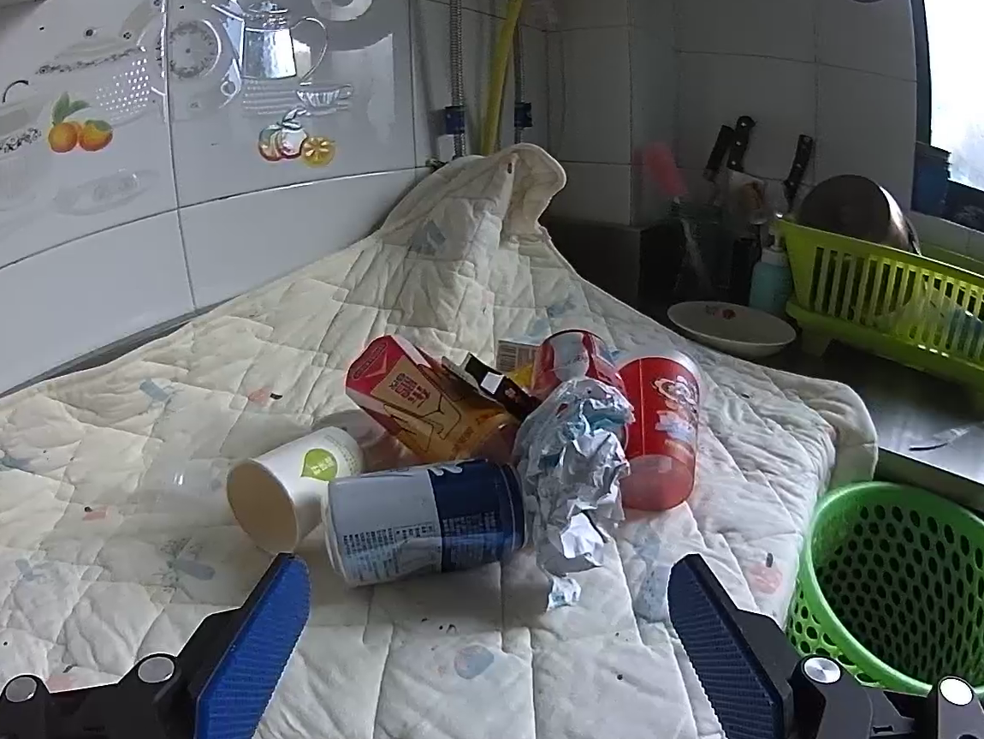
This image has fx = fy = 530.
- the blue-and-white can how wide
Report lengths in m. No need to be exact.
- Approx. 0.06 metres
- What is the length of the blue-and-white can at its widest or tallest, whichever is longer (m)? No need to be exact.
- Approx. 0.11 metres
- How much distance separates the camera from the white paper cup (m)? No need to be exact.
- Approx. 0.30 metres
